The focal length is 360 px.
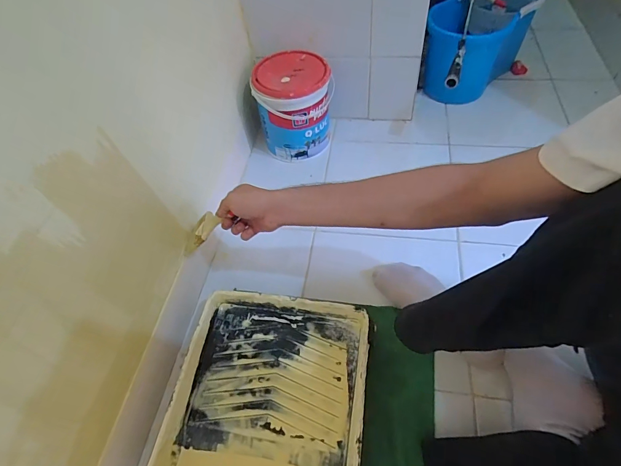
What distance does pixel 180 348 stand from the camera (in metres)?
0.644

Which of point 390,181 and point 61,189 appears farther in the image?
point 390,181

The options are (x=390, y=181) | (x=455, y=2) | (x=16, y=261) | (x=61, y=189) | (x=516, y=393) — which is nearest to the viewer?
(x=16, y=261)

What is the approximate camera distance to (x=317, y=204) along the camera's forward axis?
48.6 centimetres

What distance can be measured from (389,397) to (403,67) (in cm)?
72.0

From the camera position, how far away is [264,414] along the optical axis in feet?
1.818

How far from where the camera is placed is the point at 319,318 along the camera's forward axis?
61.9 cm

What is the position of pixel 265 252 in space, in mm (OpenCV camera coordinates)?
(-95, 41, 765)

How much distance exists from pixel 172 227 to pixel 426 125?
69.1 centimetres

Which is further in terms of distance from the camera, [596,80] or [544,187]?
[596,80]

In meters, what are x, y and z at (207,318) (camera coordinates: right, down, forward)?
(-0.176, 0.147, 0.617)

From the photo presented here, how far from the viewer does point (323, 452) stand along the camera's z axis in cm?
51.9

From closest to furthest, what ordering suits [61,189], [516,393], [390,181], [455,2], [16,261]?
[16,261]
[61,189]
[390,181]
[516,393]
[455,2]

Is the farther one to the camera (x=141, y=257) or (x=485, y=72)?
(x=485, y=72)

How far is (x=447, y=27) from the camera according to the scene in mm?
980

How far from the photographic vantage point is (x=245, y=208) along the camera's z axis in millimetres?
506

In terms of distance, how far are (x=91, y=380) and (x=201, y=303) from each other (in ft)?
0.857

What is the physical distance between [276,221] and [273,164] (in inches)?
19.21

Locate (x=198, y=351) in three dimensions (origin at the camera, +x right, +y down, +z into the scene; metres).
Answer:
(-0.182, 0.194, 0.588)

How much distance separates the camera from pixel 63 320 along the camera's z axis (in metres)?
0.405

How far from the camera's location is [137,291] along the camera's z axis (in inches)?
20.69

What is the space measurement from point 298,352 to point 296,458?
148mm

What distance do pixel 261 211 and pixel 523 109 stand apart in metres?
0.831
